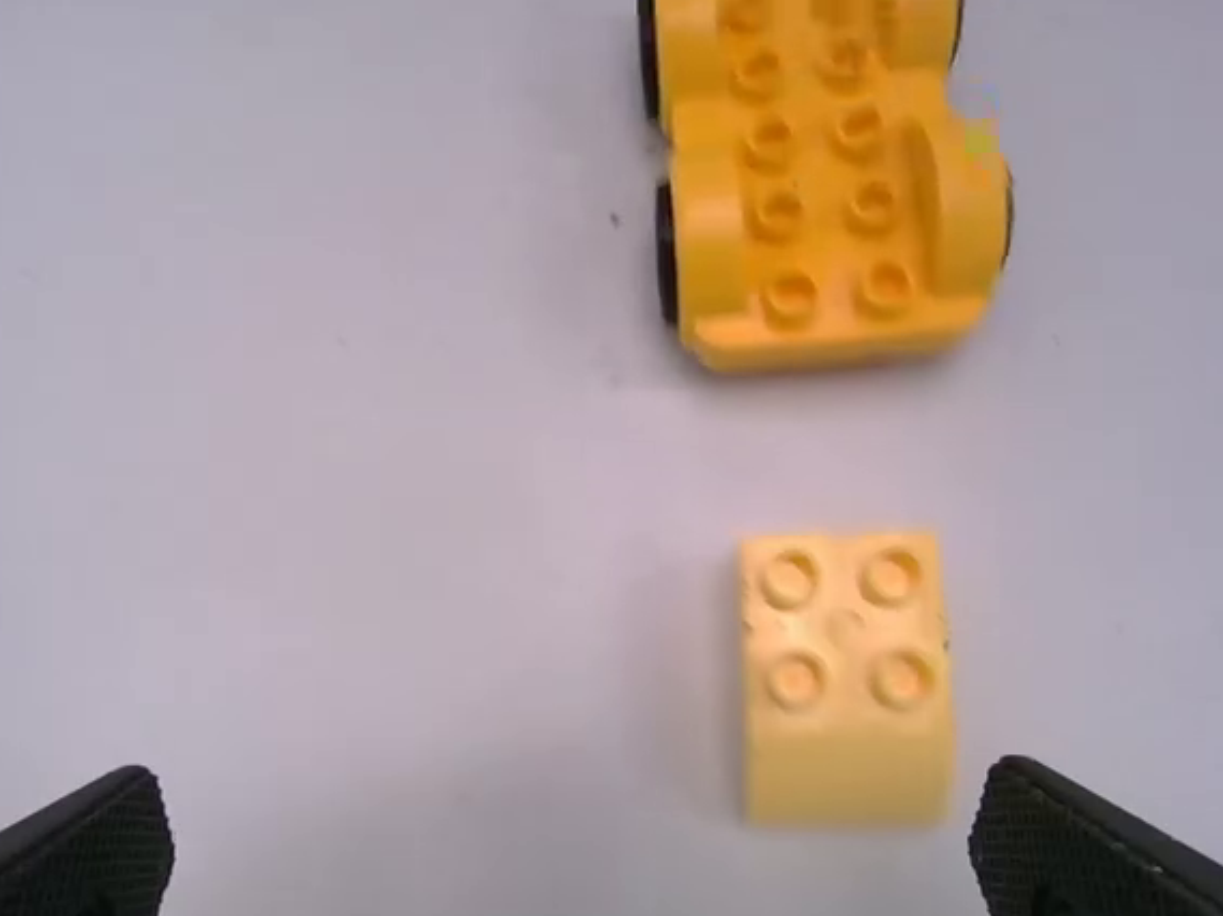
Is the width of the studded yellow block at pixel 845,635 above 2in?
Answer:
no
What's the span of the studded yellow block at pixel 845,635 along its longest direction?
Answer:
~1.8in
